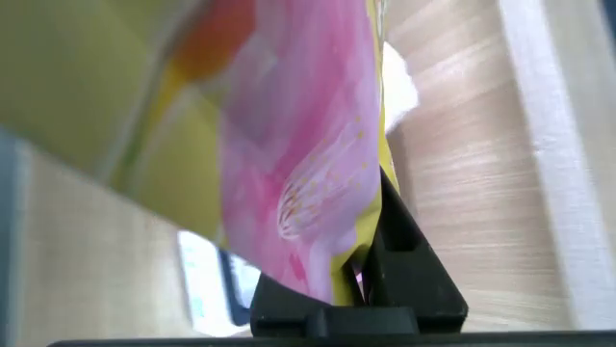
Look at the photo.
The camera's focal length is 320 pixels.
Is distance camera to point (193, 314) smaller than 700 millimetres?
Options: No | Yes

Yes

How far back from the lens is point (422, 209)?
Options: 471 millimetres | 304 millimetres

471 millimetres

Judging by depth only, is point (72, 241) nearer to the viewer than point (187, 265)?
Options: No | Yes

Yes

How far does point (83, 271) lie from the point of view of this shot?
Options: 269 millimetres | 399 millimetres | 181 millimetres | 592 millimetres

269 millimetres

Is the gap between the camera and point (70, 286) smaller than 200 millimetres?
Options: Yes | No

No

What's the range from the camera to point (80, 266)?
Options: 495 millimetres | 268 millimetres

268 millimetres

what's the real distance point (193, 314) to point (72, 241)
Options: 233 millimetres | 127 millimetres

127 millimetres

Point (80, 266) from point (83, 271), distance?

5 millimetres

